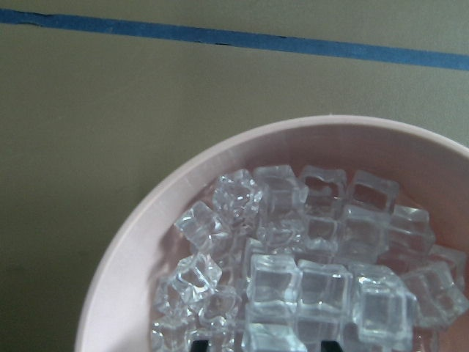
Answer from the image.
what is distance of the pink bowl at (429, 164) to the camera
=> around 0.146m
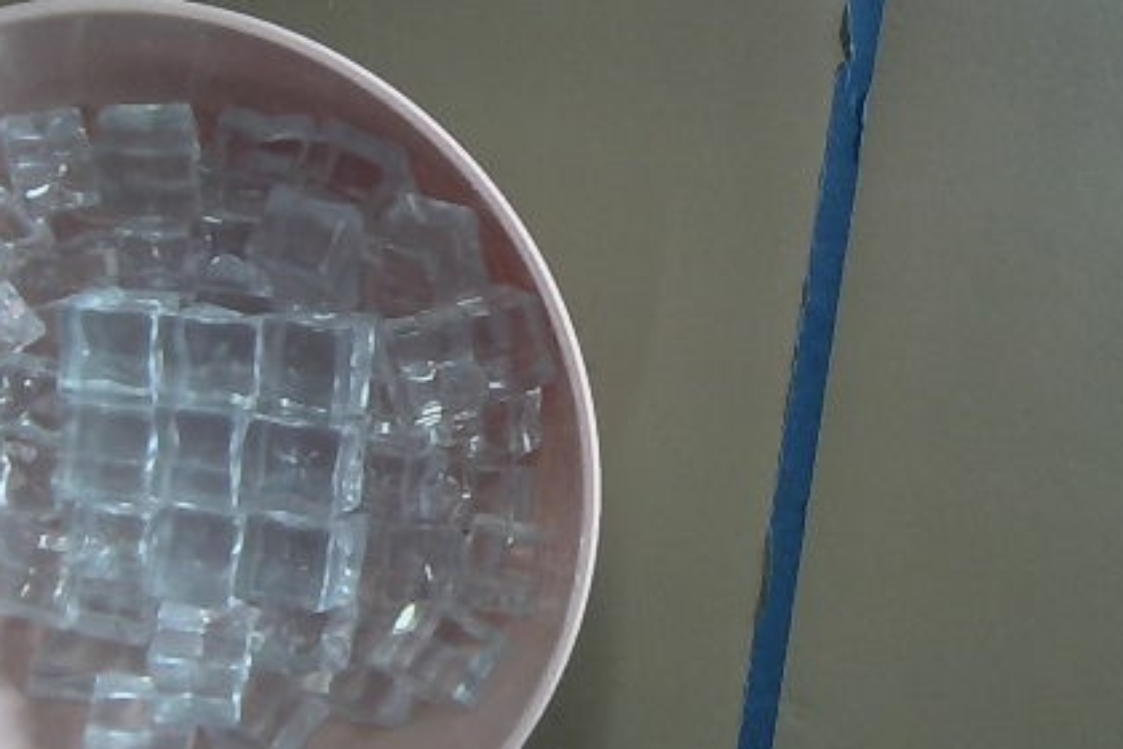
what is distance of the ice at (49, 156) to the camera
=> around 0.299m
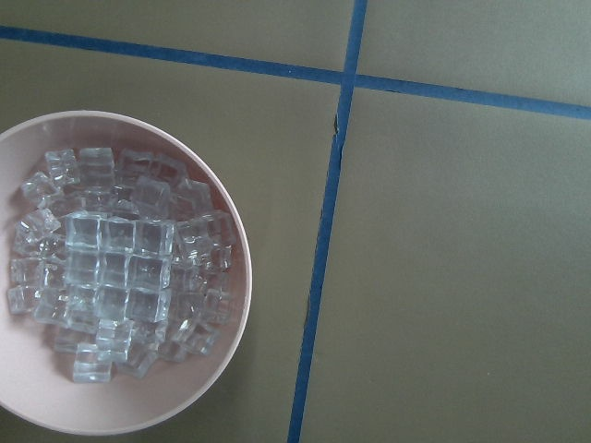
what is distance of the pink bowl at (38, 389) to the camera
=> around 0.292m
